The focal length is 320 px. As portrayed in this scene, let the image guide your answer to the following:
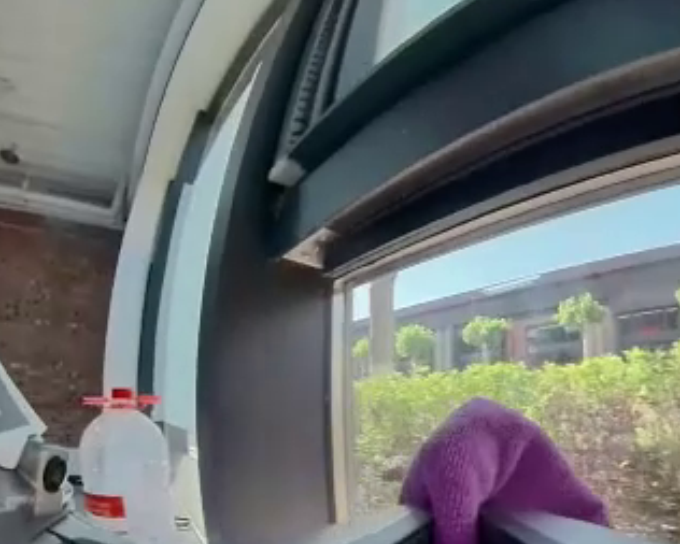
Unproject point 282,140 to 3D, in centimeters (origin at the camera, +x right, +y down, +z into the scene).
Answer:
(-6.1, -13.2, 34.5)

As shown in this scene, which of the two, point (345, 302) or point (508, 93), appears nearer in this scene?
point (508, 93)

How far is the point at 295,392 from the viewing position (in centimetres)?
31.8

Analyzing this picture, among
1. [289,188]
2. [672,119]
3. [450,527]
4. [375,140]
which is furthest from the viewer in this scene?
[289,188]

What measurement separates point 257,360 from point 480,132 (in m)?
0.264

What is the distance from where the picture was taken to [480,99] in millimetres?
168

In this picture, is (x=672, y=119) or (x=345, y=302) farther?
(x=345, y=302)

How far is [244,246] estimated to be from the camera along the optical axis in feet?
1.083

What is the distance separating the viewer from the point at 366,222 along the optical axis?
31.7 cm

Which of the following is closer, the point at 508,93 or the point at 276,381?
the point at 508,93

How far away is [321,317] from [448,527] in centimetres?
27.7

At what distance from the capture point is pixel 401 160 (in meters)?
0.214

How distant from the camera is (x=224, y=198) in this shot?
352mm

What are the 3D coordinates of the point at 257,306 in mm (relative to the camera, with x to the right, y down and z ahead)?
(-79, 31, 323)

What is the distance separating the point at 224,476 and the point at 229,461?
0.60 inches

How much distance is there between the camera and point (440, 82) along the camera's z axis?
0.200m

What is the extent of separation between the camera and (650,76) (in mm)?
119

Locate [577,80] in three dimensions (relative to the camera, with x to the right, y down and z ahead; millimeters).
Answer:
(102, -100, 121)

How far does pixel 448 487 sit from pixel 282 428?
0.844ft

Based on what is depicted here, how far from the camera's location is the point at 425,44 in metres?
0.198

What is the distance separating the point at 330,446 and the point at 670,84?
0.407 m

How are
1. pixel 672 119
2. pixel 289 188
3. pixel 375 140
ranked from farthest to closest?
pixel 289 188 > pixel 375 140 > pixel 672 119

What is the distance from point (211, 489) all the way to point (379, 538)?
11.00 inches
